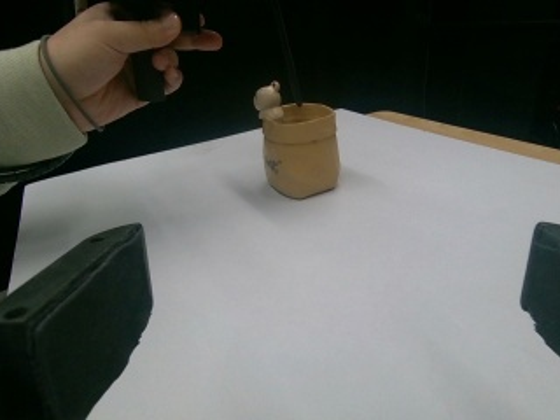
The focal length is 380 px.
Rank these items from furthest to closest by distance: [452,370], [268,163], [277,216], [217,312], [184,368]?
1. [268,163]
2. [277,216]
3. [217,312]
4. [184,368]
5. [452,370]

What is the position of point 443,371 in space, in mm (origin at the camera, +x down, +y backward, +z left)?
(82, -186, -83)

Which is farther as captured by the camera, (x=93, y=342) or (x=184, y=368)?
(x=184, y=368)

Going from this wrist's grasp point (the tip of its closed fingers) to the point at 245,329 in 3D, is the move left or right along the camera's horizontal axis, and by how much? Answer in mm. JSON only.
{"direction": "left", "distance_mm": 35}

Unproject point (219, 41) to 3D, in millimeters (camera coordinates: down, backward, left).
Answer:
(-154, -349, 54)

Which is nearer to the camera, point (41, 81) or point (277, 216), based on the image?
point (41, 81)

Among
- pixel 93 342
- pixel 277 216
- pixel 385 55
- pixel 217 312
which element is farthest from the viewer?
pixel 385 55

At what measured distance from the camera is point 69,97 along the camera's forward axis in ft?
0.941

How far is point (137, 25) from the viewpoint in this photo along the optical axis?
285 mm

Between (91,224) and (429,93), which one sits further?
(429,93)

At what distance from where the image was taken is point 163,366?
212mm

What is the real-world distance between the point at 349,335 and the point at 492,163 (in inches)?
11.58

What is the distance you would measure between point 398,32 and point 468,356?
1351mm

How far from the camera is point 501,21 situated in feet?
3.905

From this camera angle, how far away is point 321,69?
1.240 meters

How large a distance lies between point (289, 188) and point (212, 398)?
220 mm

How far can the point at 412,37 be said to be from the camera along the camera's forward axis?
4.381ft

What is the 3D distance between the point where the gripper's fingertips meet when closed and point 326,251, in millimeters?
184

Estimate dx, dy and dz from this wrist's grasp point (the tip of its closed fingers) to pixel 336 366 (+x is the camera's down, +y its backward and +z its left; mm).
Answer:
(74, -86, -15)

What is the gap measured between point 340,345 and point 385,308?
40 mm

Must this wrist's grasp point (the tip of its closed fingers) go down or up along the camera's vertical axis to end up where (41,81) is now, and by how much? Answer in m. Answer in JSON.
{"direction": "up", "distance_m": 0.100}

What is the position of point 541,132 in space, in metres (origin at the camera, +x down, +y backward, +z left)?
(-0.277, -1.294, -0.930)

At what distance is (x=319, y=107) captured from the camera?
388mm

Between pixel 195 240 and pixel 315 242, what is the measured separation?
105 mm

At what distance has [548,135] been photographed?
1288mm

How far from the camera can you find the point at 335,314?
0.231 meters

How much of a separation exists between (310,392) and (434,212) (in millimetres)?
203
